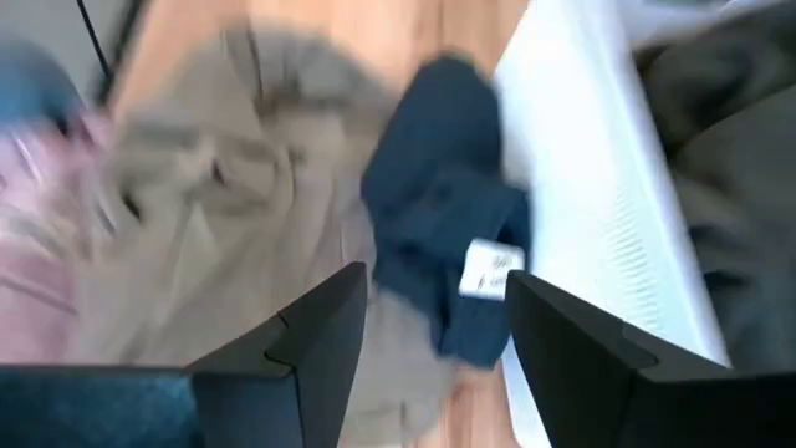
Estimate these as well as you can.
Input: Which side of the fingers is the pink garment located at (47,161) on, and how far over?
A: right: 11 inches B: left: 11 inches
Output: B
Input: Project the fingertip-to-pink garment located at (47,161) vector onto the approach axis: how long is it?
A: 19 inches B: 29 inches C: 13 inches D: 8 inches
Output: D
